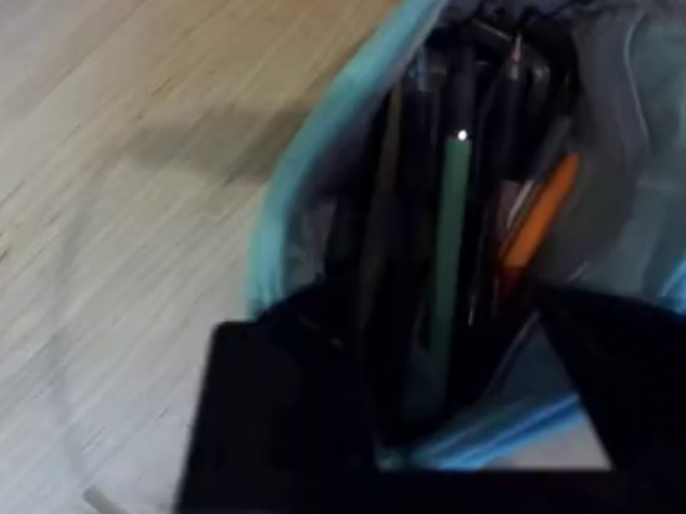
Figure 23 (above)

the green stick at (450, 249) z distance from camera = 0.224 metres
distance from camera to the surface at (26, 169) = 0.249 metres
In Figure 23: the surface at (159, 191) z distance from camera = 0.254 metres
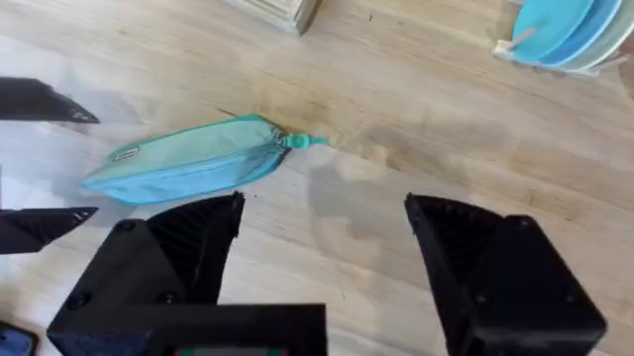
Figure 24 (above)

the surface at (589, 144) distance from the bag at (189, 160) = 0.491 metres
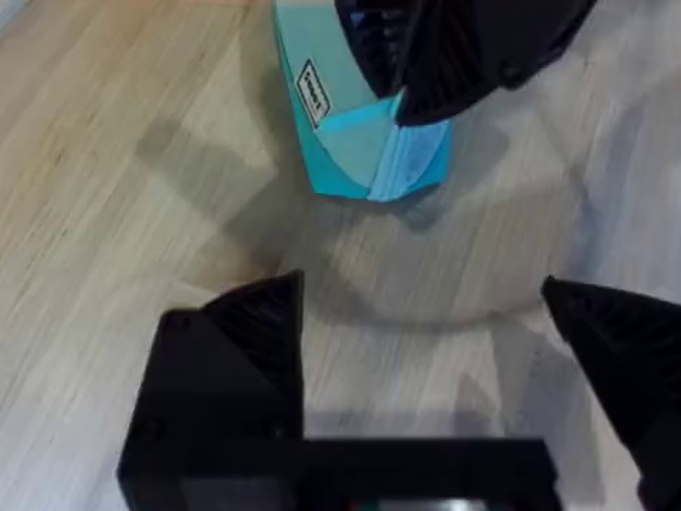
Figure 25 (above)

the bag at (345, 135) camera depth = 0.253 metres
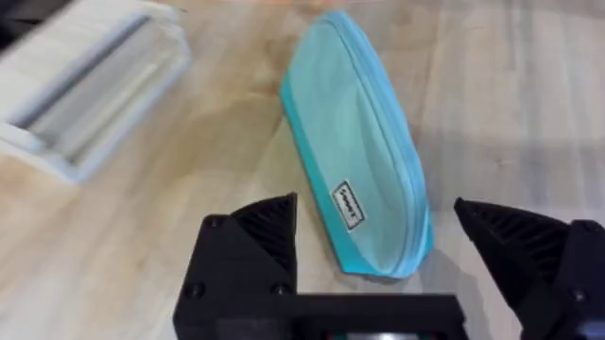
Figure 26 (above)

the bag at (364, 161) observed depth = 0.230 metres
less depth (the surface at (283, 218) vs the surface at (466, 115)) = The surface at (283, 218)
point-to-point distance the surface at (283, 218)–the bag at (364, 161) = 0.098 metres
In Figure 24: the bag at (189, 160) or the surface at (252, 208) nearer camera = The bag at (189, 160)
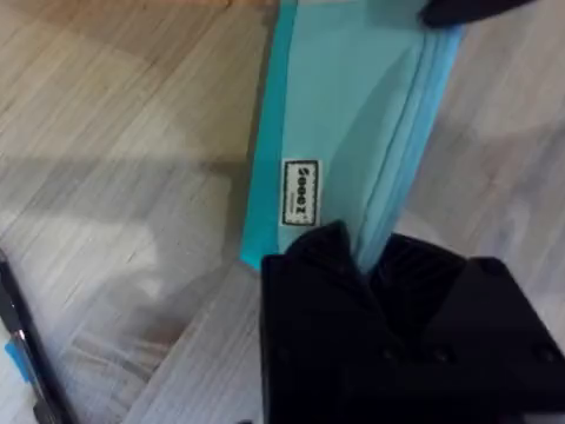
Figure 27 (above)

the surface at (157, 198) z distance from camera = 0.233 metres
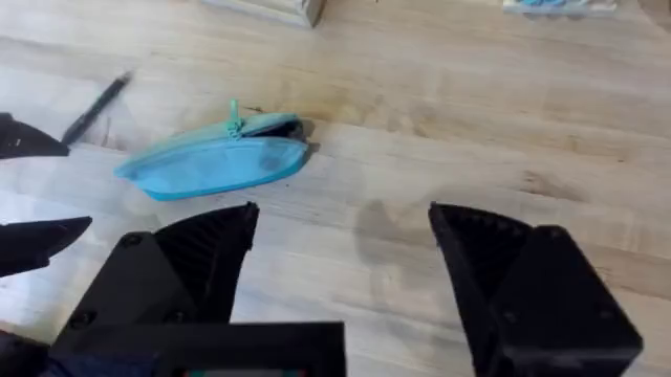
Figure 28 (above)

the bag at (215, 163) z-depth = 0.444 metres
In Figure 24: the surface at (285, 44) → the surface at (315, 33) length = 0.041 metres
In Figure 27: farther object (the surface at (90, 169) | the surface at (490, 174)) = The surface at (490, 174)
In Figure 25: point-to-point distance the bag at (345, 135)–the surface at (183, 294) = 0.117 metres
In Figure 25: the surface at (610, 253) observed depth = 0.291 metres
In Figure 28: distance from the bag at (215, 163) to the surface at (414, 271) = 0.273 metres
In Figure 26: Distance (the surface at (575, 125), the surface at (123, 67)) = 0.435 metres
